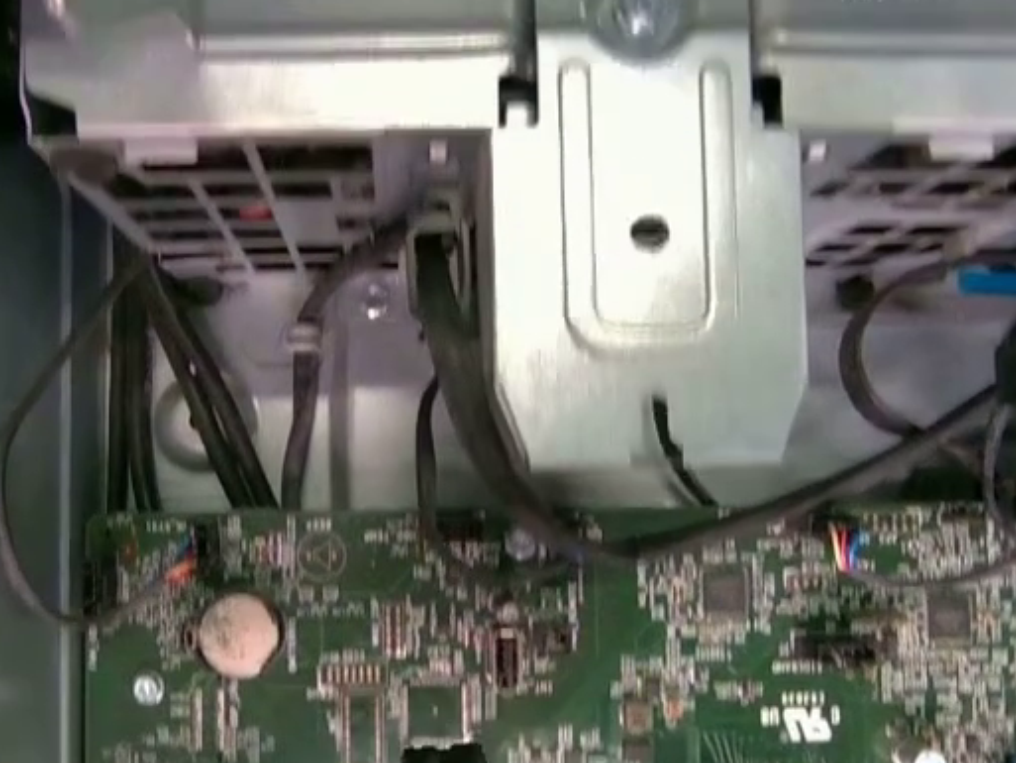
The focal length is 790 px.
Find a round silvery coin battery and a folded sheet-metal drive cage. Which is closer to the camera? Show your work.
Round silvery coin battery: pixel (240, 631), depth ~ 19.4 cm
Folded sheet-metal drive cage: pixel (646, 264), depth ~ 12.1 cm
Depths: 12.1 < 19.4
Closer to the camera: folded sheet-metal drive cage
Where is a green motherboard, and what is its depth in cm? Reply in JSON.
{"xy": [715, 643], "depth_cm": 20.1}
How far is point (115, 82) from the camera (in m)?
0.123
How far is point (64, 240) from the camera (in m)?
0.193
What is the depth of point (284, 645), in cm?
20.0
